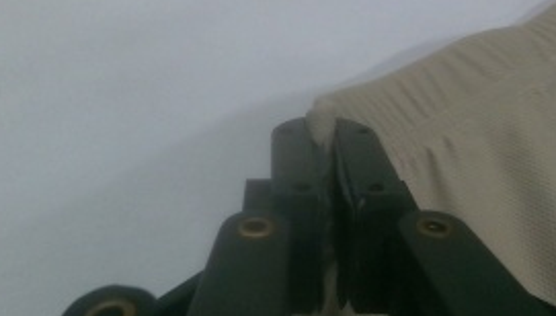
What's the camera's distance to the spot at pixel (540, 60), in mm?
169
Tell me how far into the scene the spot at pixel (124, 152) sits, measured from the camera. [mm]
124
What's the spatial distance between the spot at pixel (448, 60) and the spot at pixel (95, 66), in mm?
122
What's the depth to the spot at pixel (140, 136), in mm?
127
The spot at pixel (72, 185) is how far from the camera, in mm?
117
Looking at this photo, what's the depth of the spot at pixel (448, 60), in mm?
161
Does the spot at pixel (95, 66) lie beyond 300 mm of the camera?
Nope.
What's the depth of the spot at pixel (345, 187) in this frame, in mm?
85
